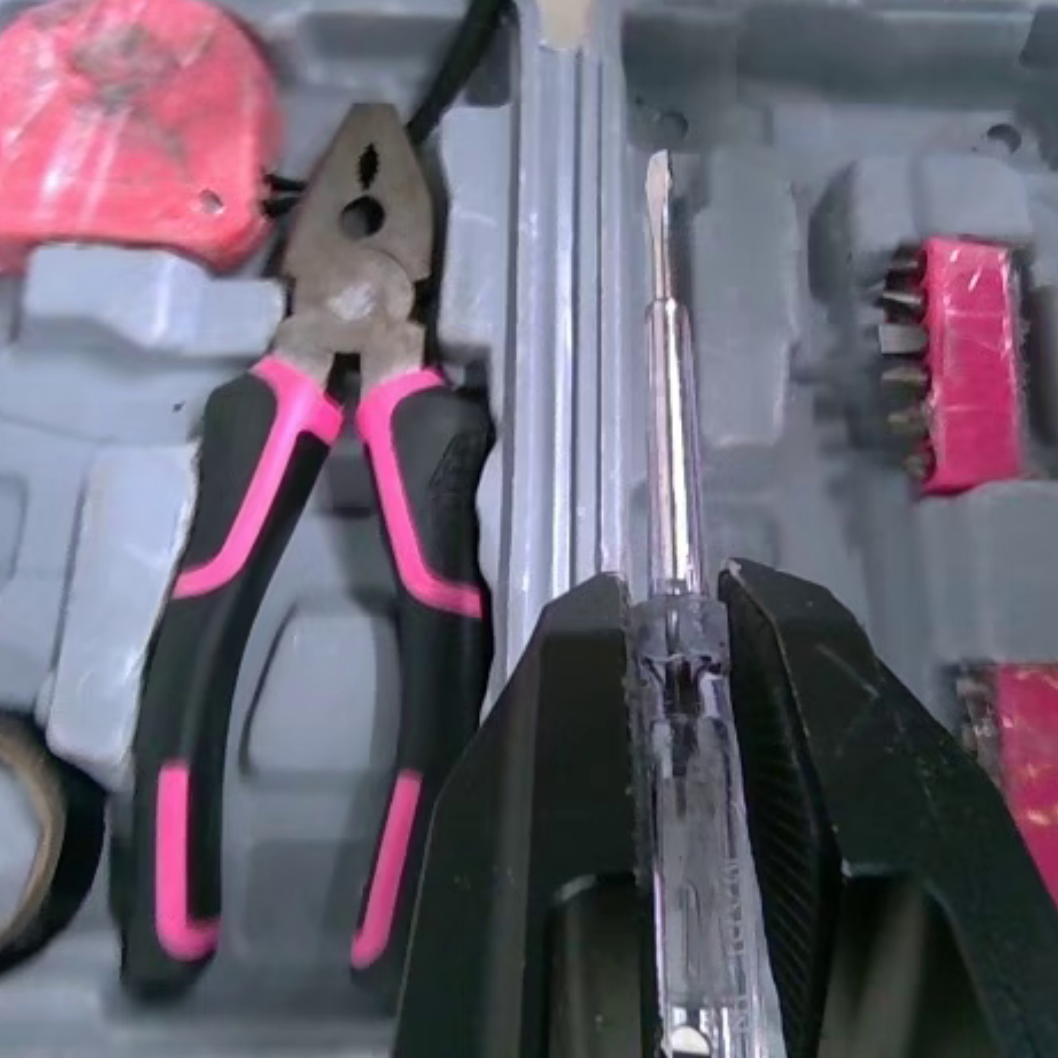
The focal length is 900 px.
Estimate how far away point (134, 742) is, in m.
0.14
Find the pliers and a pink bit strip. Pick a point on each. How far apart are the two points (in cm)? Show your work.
Pliers: at (356, 249), depth ~ 16.3 cm
Pink bit strip: at (306, 414), depth ~ 15.1 cm
Difference across the image ~ 3.2 cm
Depth difference = 16.3 - 15.1 = 1.2 cm
Distance = sqrt(difference across the image**2 + depth difference**2) = sqrt(3.2**2 + 1.2**2) = 3.4 cm
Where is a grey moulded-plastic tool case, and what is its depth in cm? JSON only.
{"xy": [848, 115], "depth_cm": 18.5}
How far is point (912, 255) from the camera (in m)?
0.17
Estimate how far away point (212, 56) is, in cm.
17.1
